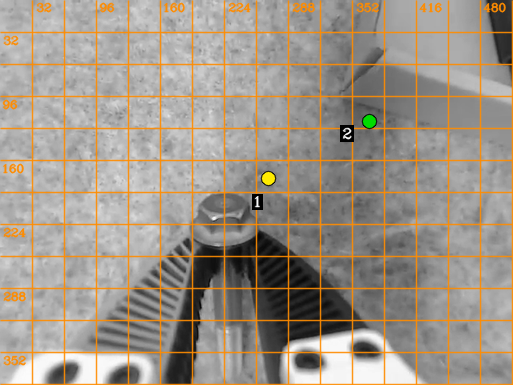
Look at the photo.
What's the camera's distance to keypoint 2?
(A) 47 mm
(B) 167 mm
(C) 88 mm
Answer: (B)
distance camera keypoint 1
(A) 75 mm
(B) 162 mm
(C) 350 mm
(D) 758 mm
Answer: (B)
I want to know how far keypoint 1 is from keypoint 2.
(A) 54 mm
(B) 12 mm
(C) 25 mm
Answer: (A)
